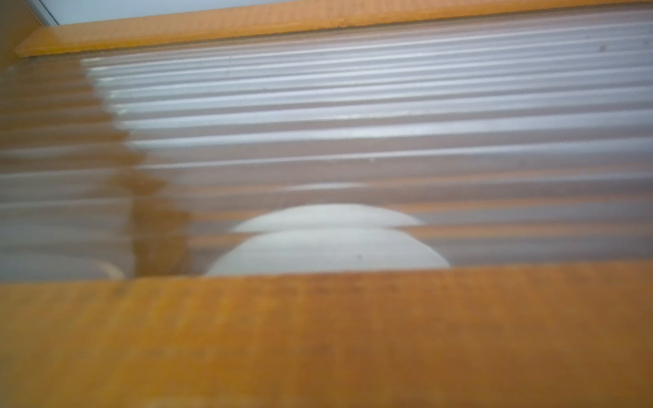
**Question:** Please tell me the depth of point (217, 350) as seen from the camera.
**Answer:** The depth is 5.5 centimeters.

